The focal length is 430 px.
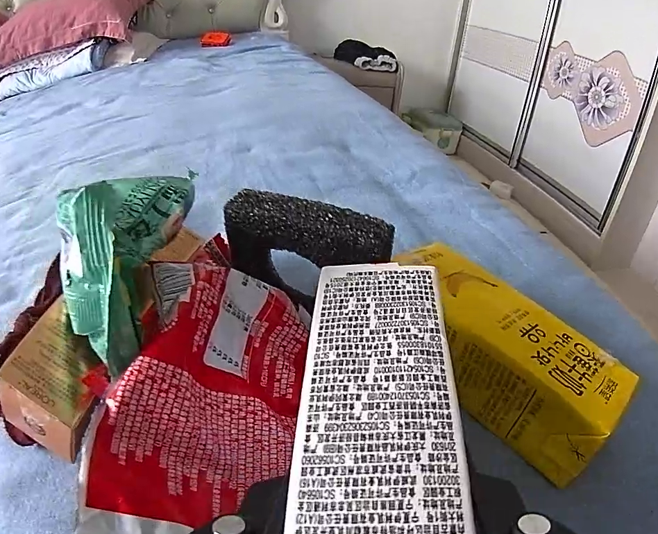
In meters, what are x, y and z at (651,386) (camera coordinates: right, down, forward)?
(0.181, 0.061, 0.184)

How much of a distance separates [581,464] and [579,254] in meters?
1.458

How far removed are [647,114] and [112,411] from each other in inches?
57.82

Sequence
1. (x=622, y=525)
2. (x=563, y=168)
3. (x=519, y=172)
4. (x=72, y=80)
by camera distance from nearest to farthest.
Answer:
(x=622, y=525), (x=72, y=80), (x=563, y=168), (x=519, y=172)

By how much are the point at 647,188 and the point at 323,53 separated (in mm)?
1509

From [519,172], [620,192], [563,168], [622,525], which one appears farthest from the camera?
[519,172]

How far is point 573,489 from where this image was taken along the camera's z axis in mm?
133

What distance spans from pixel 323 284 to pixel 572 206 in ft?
5.144

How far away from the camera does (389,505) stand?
7.2 cm

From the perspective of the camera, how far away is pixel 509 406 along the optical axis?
0.482ft

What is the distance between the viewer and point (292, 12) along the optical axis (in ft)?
5.687

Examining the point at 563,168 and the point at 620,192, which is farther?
the point at 563,168

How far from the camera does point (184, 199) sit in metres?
0.168

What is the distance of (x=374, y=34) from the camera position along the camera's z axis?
188.6 centimetres

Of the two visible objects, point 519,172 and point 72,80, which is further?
point 519,172

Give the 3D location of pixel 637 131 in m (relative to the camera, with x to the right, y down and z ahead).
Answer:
(0.951, -0.487, 1.060)

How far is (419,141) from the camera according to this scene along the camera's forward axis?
0.500 meters

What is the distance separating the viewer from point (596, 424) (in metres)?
0.119

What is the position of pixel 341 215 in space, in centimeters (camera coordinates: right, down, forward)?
(0.4, -1.9, 15.9)

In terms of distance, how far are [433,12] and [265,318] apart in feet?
7.303

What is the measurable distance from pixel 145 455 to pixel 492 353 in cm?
12.3

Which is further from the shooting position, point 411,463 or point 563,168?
point 563,168

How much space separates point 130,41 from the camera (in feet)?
3.804
